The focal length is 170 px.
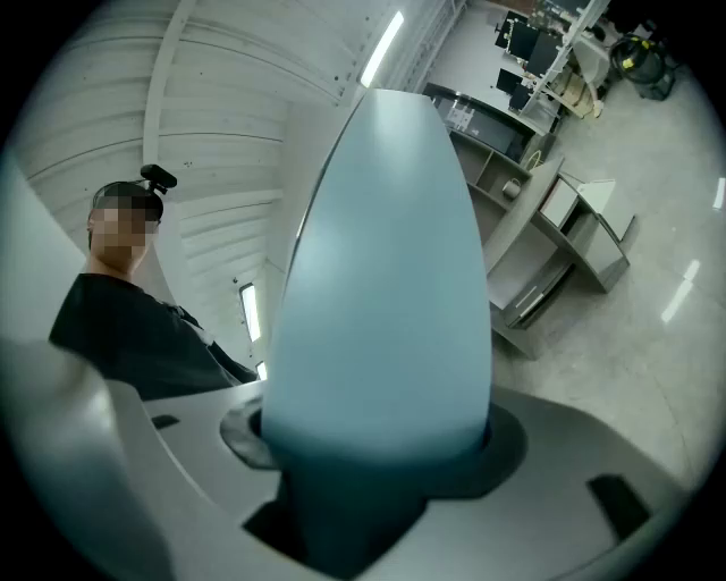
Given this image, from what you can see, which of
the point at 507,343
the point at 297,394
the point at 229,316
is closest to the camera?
the point at 297,394

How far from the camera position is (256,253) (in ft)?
7.106

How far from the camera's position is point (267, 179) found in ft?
5.306

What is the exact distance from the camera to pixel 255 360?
11.303 feet

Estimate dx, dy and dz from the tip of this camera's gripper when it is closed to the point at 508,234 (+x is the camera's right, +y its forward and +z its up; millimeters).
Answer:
(749, 610, 351)

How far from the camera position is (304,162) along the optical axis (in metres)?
1.450

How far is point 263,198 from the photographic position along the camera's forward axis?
5.106 ft

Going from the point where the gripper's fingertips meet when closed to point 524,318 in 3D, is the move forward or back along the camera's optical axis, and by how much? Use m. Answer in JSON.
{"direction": "forward", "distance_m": 0.907}

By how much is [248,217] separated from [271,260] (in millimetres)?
733

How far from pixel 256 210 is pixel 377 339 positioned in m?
2.400

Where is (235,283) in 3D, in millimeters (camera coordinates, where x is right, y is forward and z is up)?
(-1833, 2073, 119)

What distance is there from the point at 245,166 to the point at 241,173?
0.281 ft

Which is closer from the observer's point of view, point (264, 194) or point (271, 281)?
point (264, 194)

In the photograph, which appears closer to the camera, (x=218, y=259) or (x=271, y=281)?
(x=218, y=259)

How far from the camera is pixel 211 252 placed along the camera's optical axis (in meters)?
1.540

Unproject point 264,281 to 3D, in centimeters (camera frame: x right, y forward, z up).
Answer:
(-167.6, 260.8, 15.9)

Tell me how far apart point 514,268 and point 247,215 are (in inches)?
104.74

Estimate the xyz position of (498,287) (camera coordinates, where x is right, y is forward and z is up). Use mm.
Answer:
(987, 1095, 29)

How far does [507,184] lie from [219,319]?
3493mm

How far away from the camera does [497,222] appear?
3.207 ft

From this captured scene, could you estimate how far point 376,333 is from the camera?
65 millimetres

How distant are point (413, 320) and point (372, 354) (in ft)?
0.068

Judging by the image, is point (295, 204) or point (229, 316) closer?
point (295, 204)

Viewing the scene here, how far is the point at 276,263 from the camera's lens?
231.6 cm

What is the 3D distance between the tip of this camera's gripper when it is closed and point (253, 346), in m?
3.990

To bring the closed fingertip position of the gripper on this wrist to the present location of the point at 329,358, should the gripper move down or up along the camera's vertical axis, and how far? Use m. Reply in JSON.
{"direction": "up", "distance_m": 0.028}

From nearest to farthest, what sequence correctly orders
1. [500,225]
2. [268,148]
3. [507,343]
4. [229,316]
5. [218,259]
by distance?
[500,225], [507,343], [268,148], [218,259], [229,316]
